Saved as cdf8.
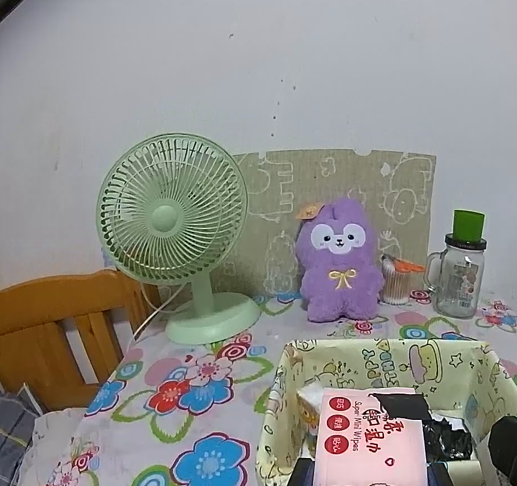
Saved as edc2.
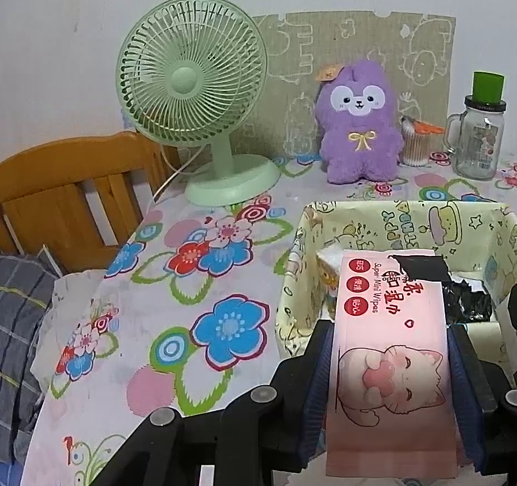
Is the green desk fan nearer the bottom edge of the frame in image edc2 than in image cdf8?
no
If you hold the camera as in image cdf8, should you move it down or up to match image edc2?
down
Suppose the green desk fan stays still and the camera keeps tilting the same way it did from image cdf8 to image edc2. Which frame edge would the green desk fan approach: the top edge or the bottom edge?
the top edge
